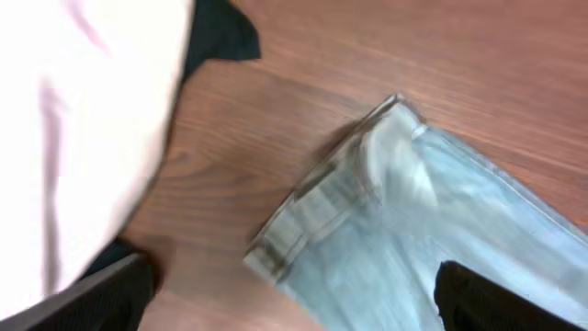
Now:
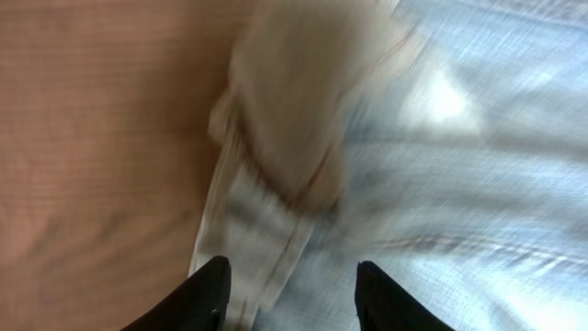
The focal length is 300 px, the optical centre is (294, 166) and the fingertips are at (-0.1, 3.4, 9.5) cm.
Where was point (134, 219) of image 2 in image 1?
[258, 180]
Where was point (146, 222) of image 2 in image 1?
[263, 183]
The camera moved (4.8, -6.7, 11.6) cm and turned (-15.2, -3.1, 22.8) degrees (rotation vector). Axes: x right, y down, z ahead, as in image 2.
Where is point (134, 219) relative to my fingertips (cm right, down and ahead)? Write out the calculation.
Same point in image 1: (258, 180)
Lens distortion: small
Without the rotation = (258, 180) rotated by (15.2, 3.1, -22.8) degrees = (266, 112)
Parallax in x = 266 - 134 = 132 px
Pixels from centre = 266 - 294 = -28 px
Depth = (focal length × move right - pixels from centre × move ahead) / parallax = (300 × 4.8 - (-28) × 11.6) / 132 = (1440 - (-324.8)) / 132 = 1764.8 / 132 = 13.4 cm
Right of the camera = (x - centre x) × depth / focal length = (134 - 294) × 13.4 / 300 = -7.1 cm
Down from the camera = (y - centre y) × depth / focal length = (219 - 166) × 13.4 / 300 = 2.4 cm
From the fingertips = (right, down, depth) - fingertips = (-7.1, 2.4, 13.4) - (-0.1, 3.4, 9.5) = (-7.0, -1.0, 3.9) cm
If I closed now, would that point be between the fingertips? no
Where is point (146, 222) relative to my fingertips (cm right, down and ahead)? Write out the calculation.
Same point in image 1: (263, 183)
Lens distortion: small
Without the rotation = (263, 183) rotated by (15.2, 3.1, -22.8) degrees = (272, 112)
Parallax in x = 272 - 146 = 126 px
Pixels from centre = 272 - 294 = -22 px
Depth = (focal length × move right - pixels from centre × move ahead) / parallax = (300 × 4.8 - (-22) × 11.6) / 126 = (1440 - (-255.2)) / 126 = 1695.2 / 126 = 13.5 cm
Right of the camera = (x - centre x) × depth / focal length = (146 - 294) × 13.5 / 300 = -6.7 cm
Down from the camera = (y - centre y) × depth / focal length = (222 - 166) × 13.5 / 300 = 2.5 cm
From the fingertips = (right, down, depth) - fingertips = (-6.7, 2.5, 13.5) - (-0.1, 3.4, 9.5) = (-6.6, -0.9, 4.0) cm
If I closed now, would that point be between the fingertips? no
